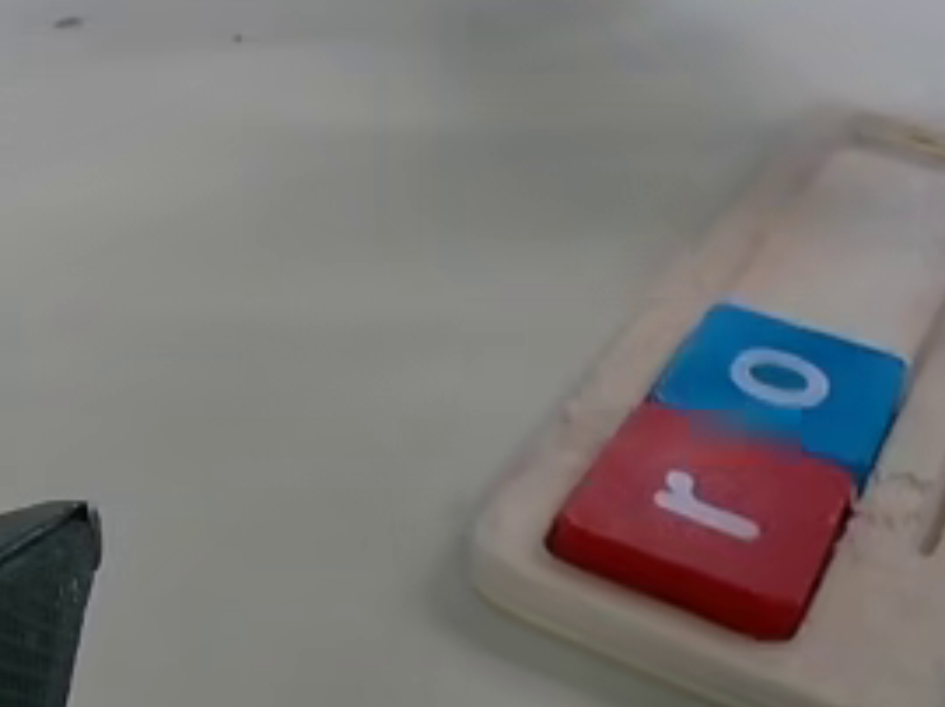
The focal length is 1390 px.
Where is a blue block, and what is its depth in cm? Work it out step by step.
Location: (764, 376)
Opposite edges: (688, 342), (889, 424)
Size in pixels = √((889 − 688)² + (424 − 342)²) = 217 px
True size ≈ 2.9 cm
Depth = focal length × true size ÷ size in pixels = 1390 × 2.9 ÷ 217 = 18.6 cm
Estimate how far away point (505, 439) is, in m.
0.194
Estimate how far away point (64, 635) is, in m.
0.094
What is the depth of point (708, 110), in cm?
28.3
